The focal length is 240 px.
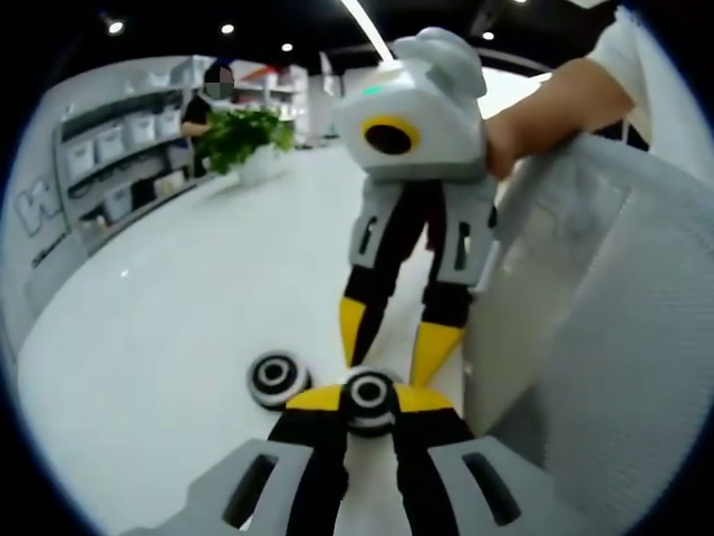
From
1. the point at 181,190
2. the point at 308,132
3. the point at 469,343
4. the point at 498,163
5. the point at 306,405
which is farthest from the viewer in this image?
the point at 308,132

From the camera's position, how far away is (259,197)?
0.56 metres

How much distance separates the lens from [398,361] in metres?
0.16

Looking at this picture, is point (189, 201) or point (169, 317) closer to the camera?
point (169, 317)

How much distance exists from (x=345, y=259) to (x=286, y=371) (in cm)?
16.5

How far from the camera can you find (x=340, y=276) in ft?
0.82

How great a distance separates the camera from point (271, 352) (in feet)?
0.49

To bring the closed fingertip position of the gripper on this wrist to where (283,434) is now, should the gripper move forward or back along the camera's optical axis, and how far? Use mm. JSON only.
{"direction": "back", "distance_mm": 53}

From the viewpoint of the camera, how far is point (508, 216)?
202mm

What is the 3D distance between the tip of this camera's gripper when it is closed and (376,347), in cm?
5.8

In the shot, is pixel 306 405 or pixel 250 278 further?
pixel 250 278

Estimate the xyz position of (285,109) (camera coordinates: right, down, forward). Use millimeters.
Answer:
(-1283, -2674, 3030)

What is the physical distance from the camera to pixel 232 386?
0.14 m

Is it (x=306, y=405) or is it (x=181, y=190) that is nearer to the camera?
(x=306, y=405)

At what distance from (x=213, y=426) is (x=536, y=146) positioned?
0.35 metres

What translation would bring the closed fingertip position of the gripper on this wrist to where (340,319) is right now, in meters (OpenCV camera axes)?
(-0.019, -0.029, 0.037)

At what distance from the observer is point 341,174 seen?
689mm

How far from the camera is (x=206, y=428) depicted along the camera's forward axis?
0.367 ft

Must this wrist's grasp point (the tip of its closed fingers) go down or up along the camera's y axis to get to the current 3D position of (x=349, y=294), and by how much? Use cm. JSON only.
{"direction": "up", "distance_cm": 4.6}

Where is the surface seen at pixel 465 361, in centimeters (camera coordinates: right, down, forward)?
(7.6, 6.5, 15.7)

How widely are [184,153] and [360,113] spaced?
9.663ft

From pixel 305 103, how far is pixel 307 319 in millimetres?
4659

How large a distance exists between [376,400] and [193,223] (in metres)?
0.58

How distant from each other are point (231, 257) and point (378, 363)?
25.9 centimetres

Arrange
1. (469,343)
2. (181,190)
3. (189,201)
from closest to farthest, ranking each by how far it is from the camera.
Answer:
(469,343)
(189,201)
(181,190)

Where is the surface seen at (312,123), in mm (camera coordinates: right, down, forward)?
(-959, -2842, 3746)

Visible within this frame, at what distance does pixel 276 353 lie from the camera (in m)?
0.15
